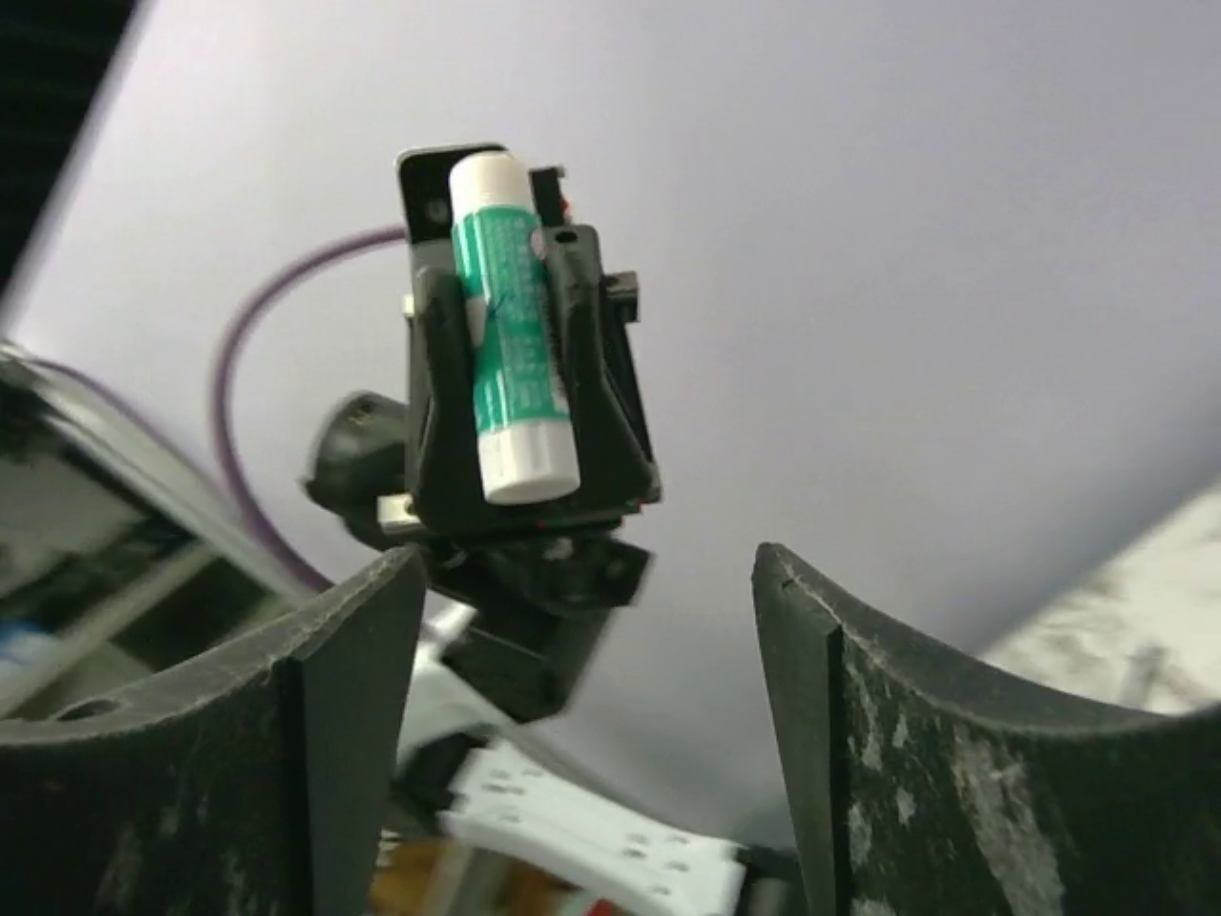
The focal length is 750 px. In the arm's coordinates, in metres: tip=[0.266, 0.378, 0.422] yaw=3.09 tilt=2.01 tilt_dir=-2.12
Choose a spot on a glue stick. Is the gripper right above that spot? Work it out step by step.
Glue stick: pixel (523, 428)
Spot straight below the gripper: (587, 561)
Gap right in the picture ≈ 0.011 m, after correcting for the viewing angle (in raw pixels, the point is left of the landing spot)
Gap up in the picture ≈ 0.001 m
Picture right, in the arm's axes = (cos(yaw), sin(yaw)) = (cos(3.09), sin(3.09)) = (-0.999, 0.052)
Picture up, in the arm's axes = (-sin(yaw), cos(yaw)) = (-0.052, -0.999)
Move = gap right × picture right + gap up × picture up = 0.011 × (-0.999, 0.052) + 0.001 × (-0.052, -0.999) = (-0.011, 0.000) m
Goal = tip + move = (0.266, 0.378) + (-0.011, 0.000) = (0.255, 0.378) m
Length of the move = √((-0.011)² + 0.000²) = 0.011 m
Lined up (within 0.02 m)? 0.011 < 0.02, so yes
